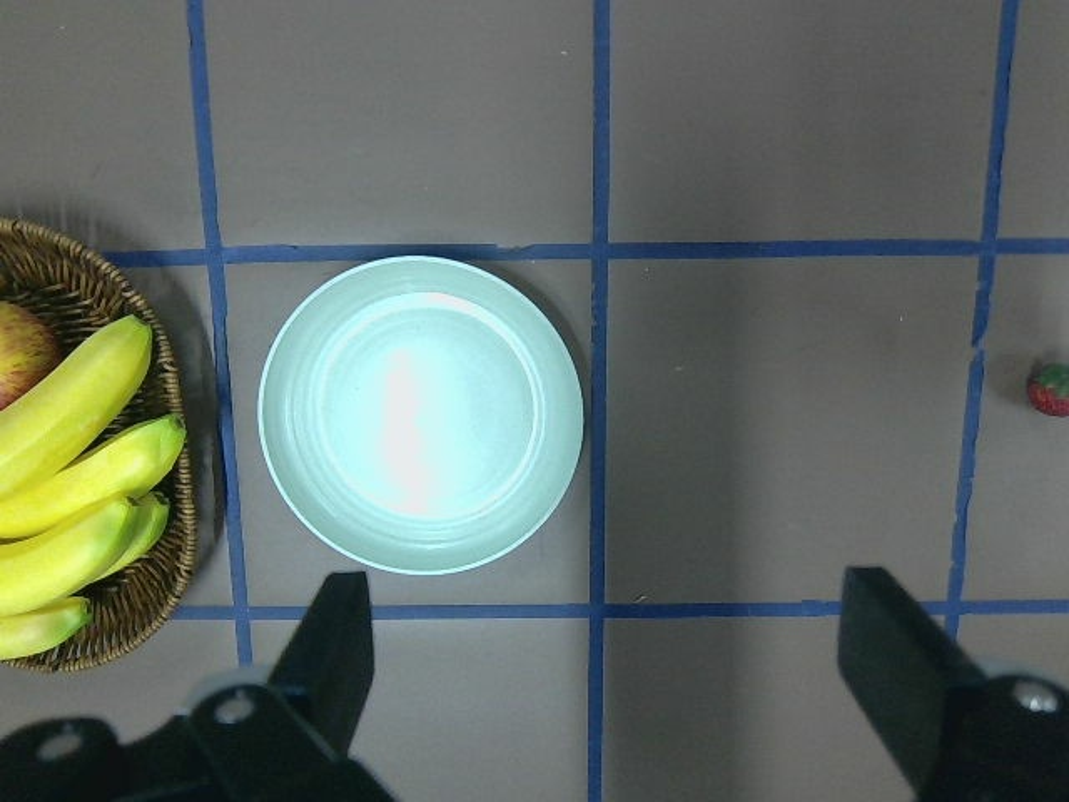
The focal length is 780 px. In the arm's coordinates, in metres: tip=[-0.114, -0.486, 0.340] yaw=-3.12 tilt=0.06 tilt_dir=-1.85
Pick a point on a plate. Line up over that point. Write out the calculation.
Plate: pixel (421, 405)
Going straight down, the gripper lands at: (570, 380)
Error right in the picture ≈ -0.094 m
Error up in the picture ≈ -0.016 m
Picture right, in the arm's axes = (cos(yaw), sin(yaw)) = (cos(-3.12), sin(-3.12)) = (-1.000, -0.022)
Picture up, in the arm's axes = (-sin(yaw), cos(yaw)) = (0.022, -1.000)
Move = error right · picture right + error up · picture up = -0.094 · (-1.000, -0.022) + (-0.016) · (0.022, -1.000) = (0.094, 0.018) m
New position = tip + move = (-0.114, -0.486) + (0.094, 0.018) = (-0.020, -0.468) m
Distance to move = √(0.094² + 0.018²) = 0.096 m
Already lined up (within 0.02 m)? 0.096 ≥ 0.02, so no
